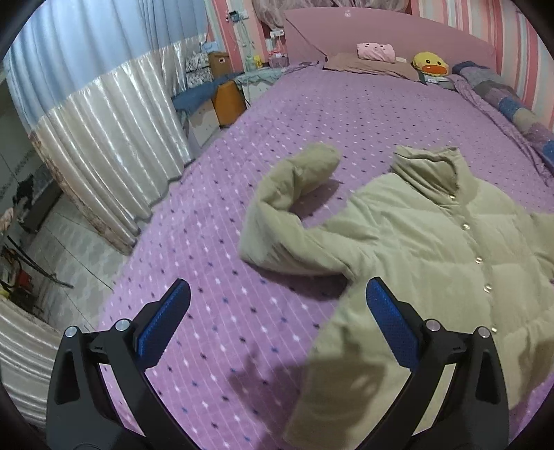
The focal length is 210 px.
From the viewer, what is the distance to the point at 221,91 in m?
1.547

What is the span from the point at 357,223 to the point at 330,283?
106 millimetres

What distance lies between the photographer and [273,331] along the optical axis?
30.3 centimetres

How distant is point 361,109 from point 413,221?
24.20 inches

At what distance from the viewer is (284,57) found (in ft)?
4.770

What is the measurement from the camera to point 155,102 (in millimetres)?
1088

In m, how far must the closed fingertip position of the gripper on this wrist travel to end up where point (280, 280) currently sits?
0.231

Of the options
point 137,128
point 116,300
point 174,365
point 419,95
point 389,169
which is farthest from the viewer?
point 137,128

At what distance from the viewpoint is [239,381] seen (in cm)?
25.5

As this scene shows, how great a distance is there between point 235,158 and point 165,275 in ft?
1.274

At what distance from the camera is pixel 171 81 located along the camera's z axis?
55.58 inches

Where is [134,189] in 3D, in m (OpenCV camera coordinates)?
(-0.883, -0.214, 1.116)

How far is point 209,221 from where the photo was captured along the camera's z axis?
464 millimetres

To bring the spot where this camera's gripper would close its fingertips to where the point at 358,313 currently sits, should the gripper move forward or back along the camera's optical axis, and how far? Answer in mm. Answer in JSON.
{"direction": "forward", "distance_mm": 71}

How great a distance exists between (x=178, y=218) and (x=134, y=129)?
1001 mm

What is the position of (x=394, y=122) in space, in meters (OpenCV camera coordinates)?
(0.429, -0.367, 0.620)

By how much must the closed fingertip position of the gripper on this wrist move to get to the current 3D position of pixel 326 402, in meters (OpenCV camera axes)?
(0.055, 0.158, 0.035)

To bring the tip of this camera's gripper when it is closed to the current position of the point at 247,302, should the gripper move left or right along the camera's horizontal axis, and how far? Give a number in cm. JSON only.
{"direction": "left", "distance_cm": 4.7}

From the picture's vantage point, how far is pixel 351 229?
1.054 ft

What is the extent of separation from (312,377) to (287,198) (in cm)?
23.5

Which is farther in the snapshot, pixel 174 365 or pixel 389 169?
pixel 389 169

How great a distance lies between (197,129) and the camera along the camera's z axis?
153.2cm

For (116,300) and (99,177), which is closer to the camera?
(116,300)

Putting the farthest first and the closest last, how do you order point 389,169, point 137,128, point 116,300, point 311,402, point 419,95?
point 137,128
point 419,95
point 389,169
point 116,300
point 311,402

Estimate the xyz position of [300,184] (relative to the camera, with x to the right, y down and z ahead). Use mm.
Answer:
(38, -63, 333)

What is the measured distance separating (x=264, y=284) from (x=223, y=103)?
178.3cm

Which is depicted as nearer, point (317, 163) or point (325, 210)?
point (317, 163)
